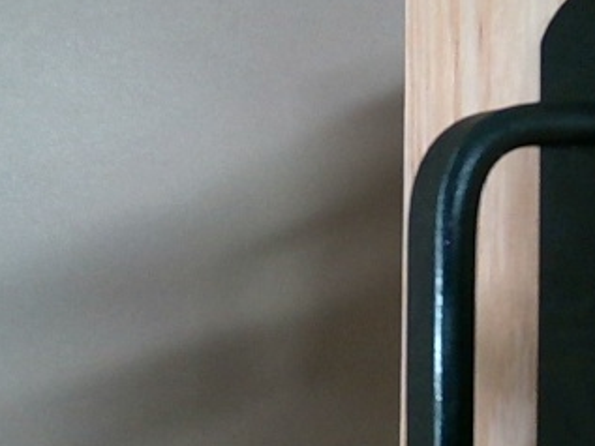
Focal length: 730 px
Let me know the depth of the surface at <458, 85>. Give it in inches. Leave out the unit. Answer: 7.2
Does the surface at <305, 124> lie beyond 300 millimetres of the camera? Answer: Yes
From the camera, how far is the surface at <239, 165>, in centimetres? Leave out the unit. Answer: 36.5
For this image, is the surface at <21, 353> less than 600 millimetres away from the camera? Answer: Yes
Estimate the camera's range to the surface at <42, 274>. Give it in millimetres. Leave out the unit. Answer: 342
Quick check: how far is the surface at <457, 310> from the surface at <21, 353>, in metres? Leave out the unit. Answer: 0.280
